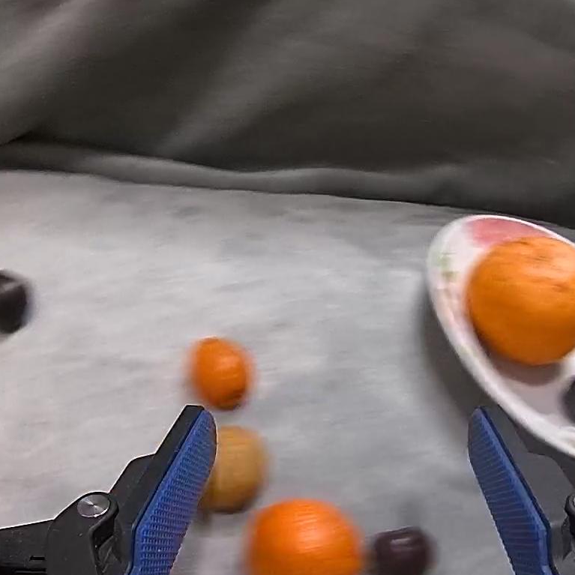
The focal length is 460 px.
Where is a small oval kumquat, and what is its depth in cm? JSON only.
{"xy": [220, 372], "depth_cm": 16.6}
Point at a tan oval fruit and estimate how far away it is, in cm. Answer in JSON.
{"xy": [235, 467], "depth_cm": 13.9}
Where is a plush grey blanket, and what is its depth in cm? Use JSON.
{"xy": [354, 259], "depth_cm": 25.9}
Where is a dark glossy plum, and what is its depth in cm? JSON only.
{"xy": [400, 557], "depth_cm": 13.8}
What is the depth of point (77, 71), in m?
0.192
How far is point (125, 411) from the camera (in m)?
0.157
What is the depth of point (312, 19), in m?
0.221
